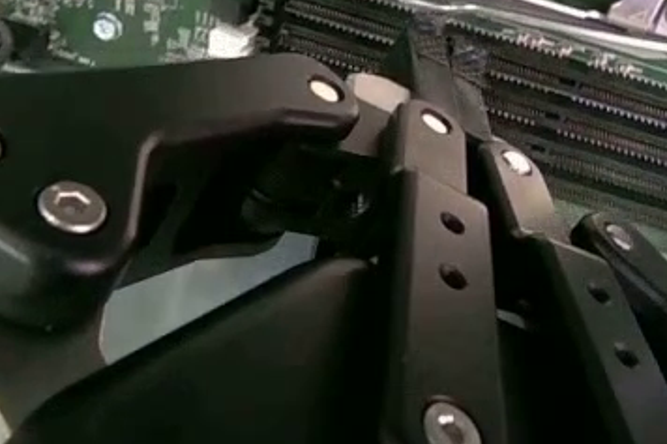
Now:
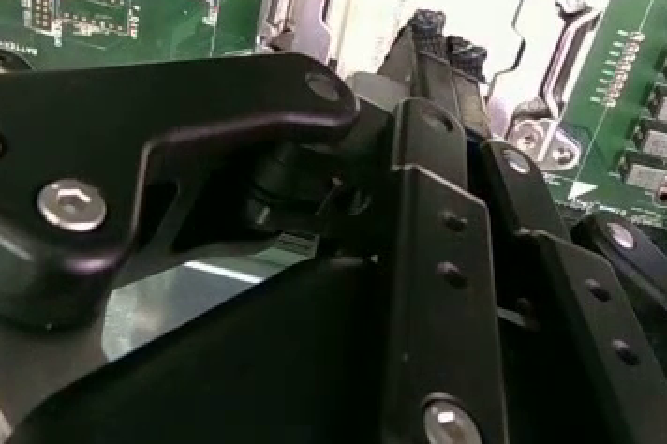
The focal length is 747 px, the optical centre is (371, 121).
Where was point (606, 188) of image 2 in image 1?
out of view
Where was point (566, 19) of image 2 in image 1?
out of view
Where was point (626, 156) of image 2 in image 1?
out of view
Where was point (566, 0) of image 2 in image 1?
out of view
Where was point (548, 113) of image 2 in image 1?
out of view
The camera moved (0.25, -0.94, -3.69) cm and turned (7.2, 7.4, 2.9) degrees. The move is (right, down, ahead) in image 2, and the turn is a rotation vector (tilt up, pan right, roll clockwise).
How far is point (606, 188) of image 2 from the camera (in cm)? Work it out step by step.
Match in image 1: out of view, so can't triangulate
Depth by eye: about 21.0 cm
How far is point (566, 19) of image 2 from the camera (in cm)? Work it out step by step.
Match in image 1: out of view, so can't triangulate
Depth by eye: about 18.3 cm
